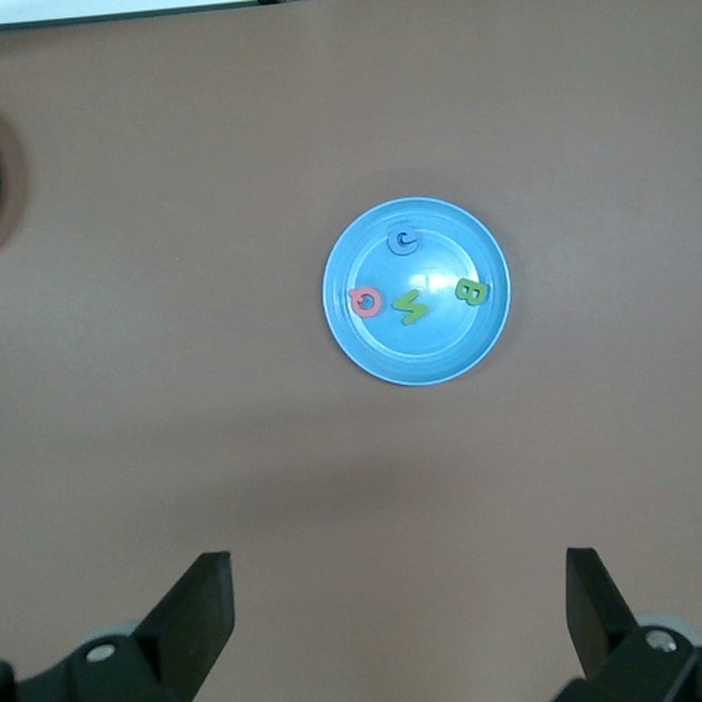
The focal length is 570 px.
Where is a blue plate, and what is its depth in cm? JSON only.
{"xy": [419, 281], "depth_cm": 61.8}
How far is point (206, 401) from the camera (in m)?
0.625
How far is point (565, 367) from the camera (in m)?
0.627
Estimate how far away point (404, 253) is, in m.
0.616
